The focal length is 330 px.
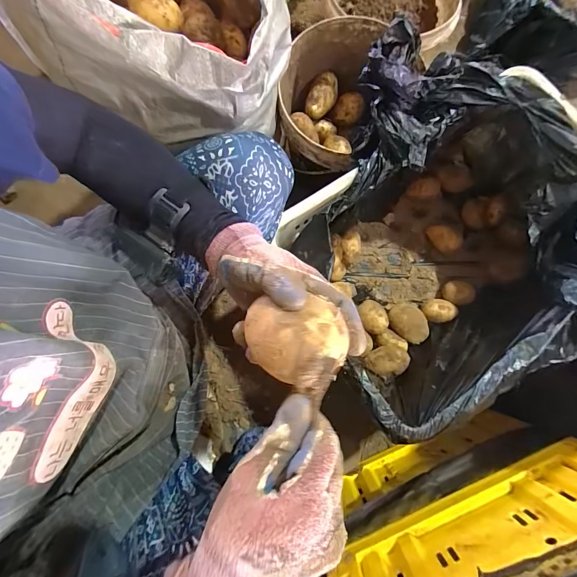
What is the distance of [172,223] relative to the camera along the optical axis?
310 mm

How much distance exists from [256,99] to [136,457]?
0.448 metres

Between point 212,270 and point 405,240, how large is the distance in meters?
0.565

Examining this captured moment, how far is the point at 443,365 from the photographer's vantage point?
1.781 ft

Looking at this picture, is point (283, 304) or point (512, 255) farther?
point (512, 255)

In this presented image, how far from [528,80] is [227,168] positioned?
1.678ft

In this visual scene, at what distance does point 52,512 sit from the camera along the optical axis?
35.7 cm

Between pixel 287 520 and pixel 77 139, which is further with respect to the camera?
pixel 77 139

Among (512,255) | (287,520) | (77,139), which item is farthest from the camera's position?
(512,255)

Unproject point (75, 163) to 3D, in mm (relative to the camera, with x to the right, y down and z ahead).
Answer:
(-197, -117, 301)

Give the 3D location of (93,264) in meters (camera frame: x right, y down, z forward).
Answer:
(-0.167, -0.022, 0.285)

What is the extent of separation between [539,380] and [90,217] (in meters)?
0.871

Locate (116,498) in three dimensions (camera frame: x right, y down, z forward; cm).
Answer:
(-17.1, 20.7, 34.8)

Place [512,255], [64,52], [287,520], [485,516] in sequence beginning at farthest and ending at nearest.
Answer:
1. [512,255]
2. [485,516]
3. [64,52]
4. [287,520]

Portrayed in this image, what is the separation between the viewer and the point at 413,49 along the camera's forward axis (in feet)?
1.405

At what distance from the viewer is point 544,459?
1.531ft

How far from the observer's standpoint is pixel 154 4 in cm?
37.4

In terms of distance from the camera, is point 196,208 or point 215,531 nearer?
point 215,531

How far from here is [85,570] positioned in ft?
0.762

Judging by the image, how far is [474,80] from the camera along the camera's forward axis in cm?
45.9

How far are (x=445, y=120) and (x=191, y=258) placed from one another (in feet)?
1.417

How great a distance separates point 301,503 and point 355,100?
2.179 ft

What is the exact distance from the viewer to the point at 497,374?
431 mm
